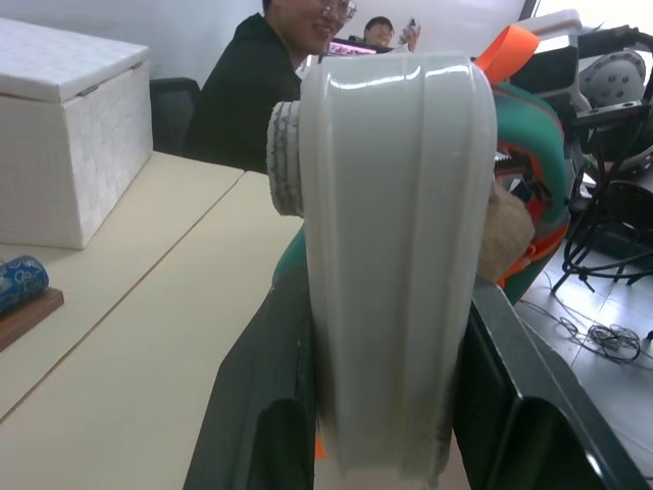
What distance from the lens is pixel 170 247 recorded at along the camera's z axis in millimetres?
475

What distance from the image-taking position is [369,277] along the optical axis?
6.1cm

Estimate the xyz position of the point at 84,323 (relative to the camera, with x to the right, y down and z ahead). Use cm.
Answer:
(-21.8, 6.9, 36.0)

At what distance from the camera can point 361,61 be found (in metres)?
0.063

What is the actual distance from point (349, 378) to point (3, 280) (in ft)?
1.254

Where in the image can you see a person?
(254, 93)

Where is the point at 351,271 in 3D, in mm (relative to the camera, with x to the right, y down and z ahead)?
(4, 4, 61)

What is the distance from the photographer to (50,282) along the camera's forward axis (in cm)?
39.2

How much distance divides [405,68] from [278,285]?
4.2cm

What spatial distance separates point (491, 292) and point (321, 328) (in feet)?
0.097

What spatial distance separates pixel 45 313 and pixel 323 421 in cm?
37.9

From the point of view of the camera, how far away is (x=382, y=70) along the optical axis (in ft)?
0.200

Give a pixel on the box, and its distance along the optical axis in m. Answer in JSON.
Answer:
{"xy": [92, 148], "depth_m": 0.451}

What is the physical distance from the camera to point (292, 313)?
0.066m

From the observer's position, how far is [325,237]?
60mm

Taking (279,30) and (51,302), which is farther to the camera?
(279,30)

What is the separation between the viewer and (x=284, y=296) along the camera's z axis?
71mm

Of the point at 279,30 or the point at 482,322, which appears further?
the point at 279,30

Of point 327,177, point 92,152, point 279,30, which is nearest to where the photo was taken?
point 327,177
